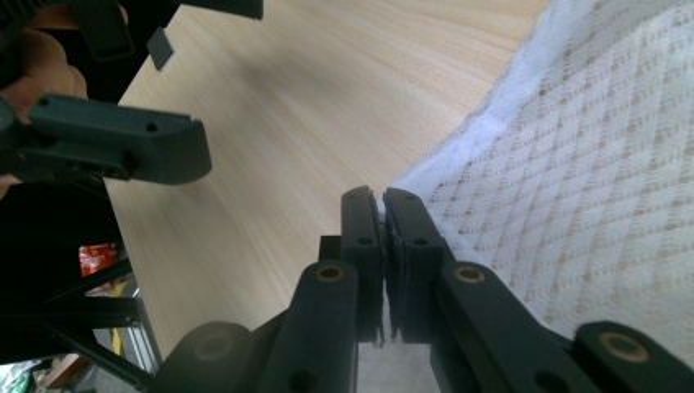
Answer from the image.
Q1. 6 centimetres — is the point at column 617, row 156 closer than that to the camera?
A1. no

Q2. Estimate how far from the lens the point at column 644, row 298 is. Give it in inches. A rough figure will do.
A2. 3 inches

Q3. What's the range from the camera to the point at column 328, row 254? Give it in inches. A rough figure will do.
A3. 3 inches

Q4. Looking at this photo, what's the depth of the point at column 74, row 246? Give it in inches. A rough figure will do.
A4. 45 inches

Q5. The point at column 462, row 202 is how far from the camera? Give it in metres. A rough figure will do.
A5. 0.13 metres

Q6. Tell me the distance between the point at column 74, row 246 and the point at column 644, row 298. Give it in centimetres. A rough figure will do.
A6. 142 centimetres

